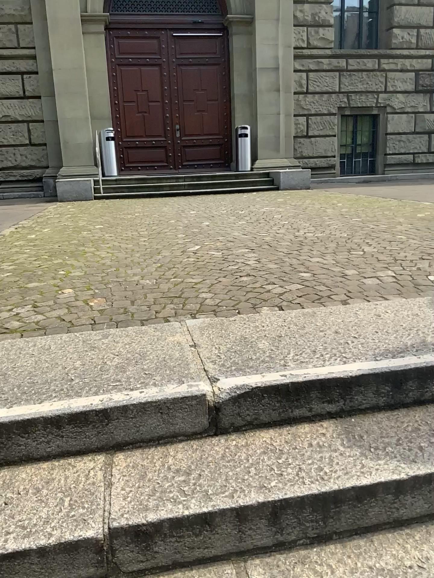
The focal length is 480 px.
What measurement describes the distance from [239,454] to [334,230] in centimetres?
330

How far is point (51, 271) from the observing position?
331 cm

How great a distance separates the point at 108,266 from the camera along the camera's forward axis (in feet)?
11.1

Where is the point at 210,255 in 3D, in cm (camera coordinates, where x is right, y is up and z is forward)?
(-4, 21, 362)

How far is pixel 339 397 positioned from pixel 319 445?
173 mm

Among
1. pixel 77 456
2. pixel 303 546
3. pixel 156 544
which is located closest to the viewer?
pixel 156 544

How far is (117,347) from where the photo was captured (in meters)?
1.90

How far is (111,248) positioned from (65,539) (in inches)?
123

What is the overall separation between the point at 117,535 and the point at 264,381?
0.62 metres

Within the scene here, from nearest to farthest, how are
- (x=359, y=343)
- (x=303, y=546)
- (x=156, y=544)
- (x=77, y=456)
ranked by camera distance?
(x=156, y=544)
(x=303, y=546)
(x=77, y=456)
(x=359, y=343)

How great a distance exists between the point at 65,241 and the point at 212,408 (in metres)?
3.41

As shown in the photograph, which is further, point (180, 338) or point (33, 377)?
point (180, 338)

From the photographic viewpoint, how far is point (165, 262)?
3.45 meters

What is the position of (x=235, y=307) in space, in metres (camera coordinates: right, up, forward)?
(0.09, -0.12, 2.36)

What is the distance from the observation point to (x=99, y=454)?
4.72ft

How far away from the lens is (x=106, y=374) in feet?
5.46

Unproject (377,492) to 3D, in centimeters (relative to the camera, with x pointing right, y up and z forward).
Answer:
(41, -54, 124)

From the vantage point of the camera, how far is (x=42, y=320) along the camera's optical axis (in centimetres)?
226

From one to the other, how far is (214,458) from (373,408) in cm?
55

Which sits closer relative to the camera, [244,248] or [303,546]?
[303,546]

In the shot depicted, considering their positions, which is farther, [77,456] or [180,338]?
[180,338]

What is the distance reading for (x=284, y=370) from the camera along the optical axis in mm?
1621

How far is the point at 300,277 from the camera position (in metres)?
2.89
